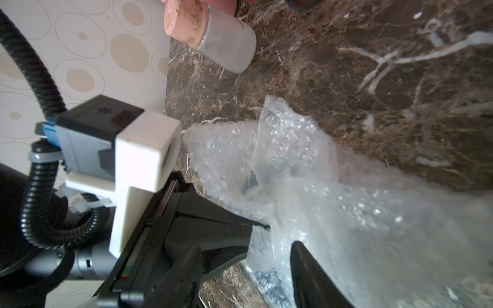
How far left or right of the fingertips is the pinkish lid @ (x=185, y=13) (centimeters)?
Roughly 6.8 centimeters to the left for the pinkish lid @ (x=185, y=13).
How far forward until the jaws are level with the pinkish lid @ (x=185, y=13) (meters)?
Approximately 0.172 meters.
